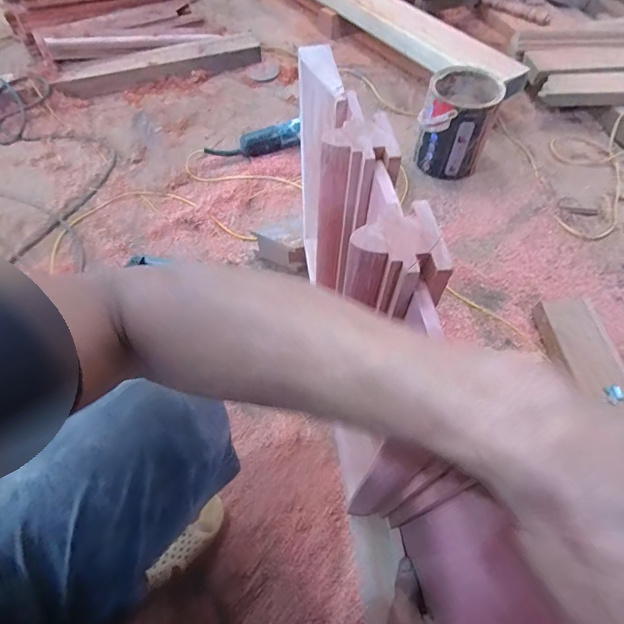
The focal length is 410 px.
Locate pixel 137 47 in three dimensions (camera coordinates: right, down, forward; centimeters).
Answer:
(-55.4, -83.8, 131.4)

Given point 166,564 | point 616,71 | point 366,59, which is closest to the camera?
point 166,564

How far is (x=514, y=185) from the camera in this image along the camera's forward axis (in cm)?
107.6

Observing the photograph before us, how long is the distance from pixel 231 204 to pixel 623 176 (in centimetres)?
101.9

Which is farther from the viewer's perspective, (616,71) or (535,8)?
(535,8)

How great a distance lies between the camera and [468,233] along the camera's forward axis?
98.0cm

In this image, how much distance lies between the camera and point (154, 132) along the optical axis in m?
1.196

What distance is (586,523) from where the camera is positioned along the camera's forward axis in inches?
5.76

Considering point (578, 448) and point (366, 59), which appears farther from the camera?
point (366, 59)

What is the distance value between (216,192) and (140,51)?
0.659 metres

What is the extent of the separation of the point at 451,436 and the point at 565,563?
5.8 centimetres

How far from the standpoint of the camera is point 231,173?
110.0 centimetres

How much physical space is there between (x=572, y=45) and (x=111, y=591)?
1743 millimetres

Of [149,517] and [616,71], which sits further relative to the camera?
[616,71]

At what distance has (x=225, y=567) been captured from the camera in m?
0.615

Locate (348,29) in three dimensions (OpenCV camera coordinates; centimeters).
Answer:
(13.1, -102.7, 150.9)

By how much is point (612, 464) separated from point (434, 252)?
0.647 feet

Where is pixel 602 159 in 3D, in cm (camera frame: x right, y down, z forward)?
(79.4, -41.8, 113.4)

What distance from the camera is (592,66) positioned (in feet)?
4.039

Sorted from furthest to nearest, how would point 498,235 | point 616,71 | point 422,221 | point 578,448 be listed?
point 616,71, point 498,235, point 422,221, point 578,448

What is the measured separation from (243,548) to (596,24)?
6.236ft

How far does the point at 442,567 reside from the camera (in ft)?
1.106

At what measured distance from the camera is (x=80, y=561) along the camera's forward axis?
337mm
